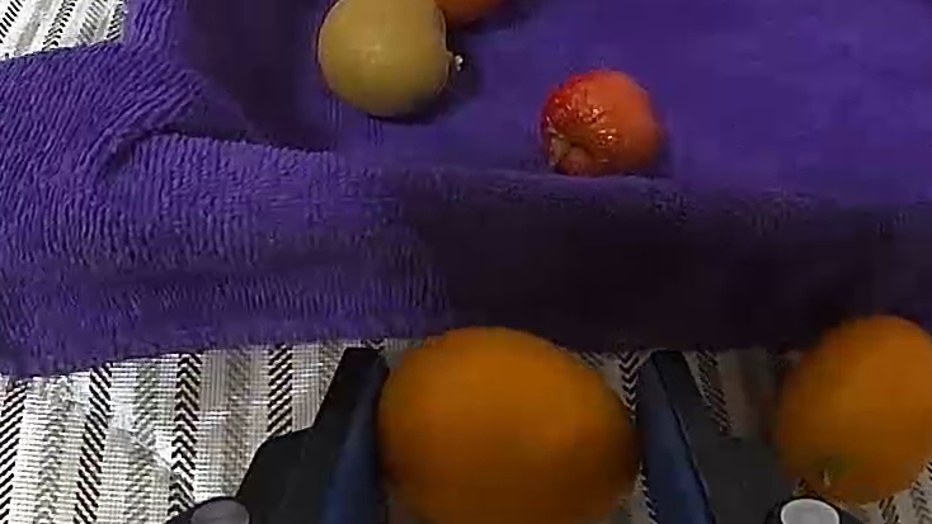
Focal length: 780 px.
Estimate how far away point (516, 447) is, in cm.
10.1
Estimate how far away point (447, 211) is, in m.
0.111
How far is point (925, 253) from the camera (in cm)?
13.0
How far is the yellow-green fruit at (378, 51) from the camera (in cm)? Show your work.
Physical size ≈ 2.5 cm
Edges: (320, 66), (445, 35)
Size in pixels = √((445 - 320)² + (66 - 35)²) = 129 px
Depth = focal length · physical size / size in pixels = 780 · 2.5 / 129 = 15.1 cm
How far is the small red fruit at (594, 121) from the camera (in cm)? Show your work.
Physical size ≈ 2.2 cm
Edges: (541, 126), (656, 117)
Size in pixels = √((656 - 541)² + (126 - 117)²) = 115 px
Depth = focal length · physical size / size in pixels = 780 · 2.2 / 115 = 14.9 cm
